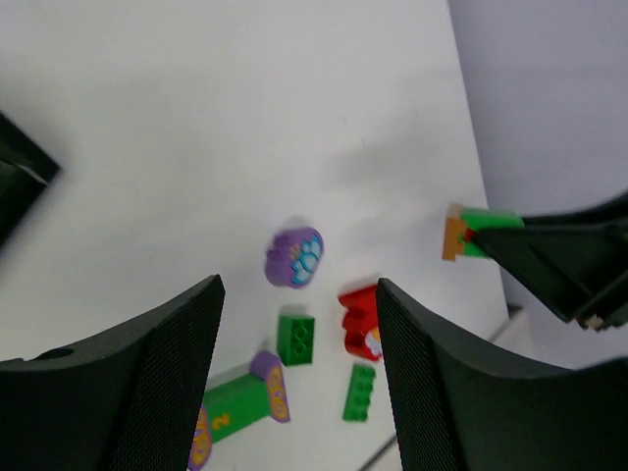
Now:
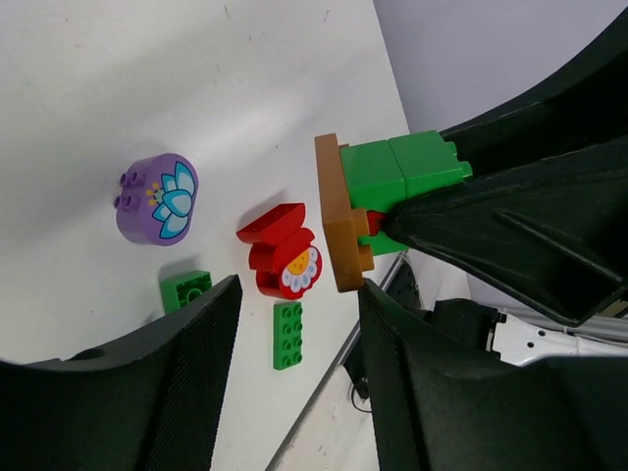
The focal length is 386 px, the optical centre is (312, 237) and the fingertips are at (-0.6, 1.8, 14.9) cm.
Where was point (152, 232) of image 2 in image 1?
[288, 276]
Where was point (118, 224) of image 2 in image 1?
[265, 267]
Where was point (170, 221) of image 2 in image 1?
[300, 272]
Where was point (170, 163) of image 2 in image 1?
[309, 234]
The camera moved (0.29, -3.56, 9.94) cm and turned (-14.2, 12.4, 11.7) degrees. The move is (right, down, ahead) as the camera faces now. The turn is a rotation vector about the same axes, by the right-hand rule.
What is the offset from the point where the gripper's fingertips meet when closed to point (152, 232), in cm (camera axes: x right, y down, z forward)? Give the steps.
Same point in image 1: (288, 276)
Lens distortion: small
Corrected for the turn = (288, 276) rotated by (14.2, -12.4, -11.7) degrees = (200, 193)
Disparity in x = 200 − 152 = 48 px
Pixels from centre = 200 − 312 = -112 px
Depth = (focal length × move right − pixels from centre × move ahead) / disparity = (386 × 0.29 − (-112) × 9.94) / 48 = (111.94 − (-1113.28)) / 48 = 1225.22 / 48 = 25.5 cm
Right of the camera = (x − centre x) × depth / focal length = (152 − 312) × 25.5 / 386 = -10.6 cm
Down from the camera = (y − centre y) × depth / focal length = (232 − 237) × 25.5 / 386 = -0.3 cm
Offset = (right, down, depth) − fingertips = (-10.6, -0.3, 25.5) − (-0.6, 1.8, 14.9) = (-10.0, -2.1, 10.6) cm
Between the fingers? no
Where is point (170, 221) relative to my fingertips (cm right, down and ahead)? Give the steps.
Same point in image 1: (300, 272)
Lens distortion: small
Corrected for the turn = (300, 272) rotated by (14.2, -12.4, -11.7) degrees = (212, 186)
Disparity in x = 212 − 170 = 42 px
Pixels from centre = 212 − 312 = -100 px
Depth = (focal length × move right − pixels from centre × move ahead) / disparity = (386 × 0.29 − (-100) × 9.94) / 42 = (111.94 − (-994)) / 42 = 1105.94 / 42 = 26.3 cm
Right of the camera = (x − centre x) × depth / focal length = (170 − 312) × 26.3 / 386 = -9.7 cm
Down from the camera = (y − centre y) × depth / focal length = (221 − 237) × 26.3 / 386 = -1.1 cm
Offset = (right, down, depth) − fingertips = (-9.7, -1.1, 26.3) − (-0.6, 1.8, 14.9) = (-9.1, -2.9, 11.4) cm
Between the fingers? no
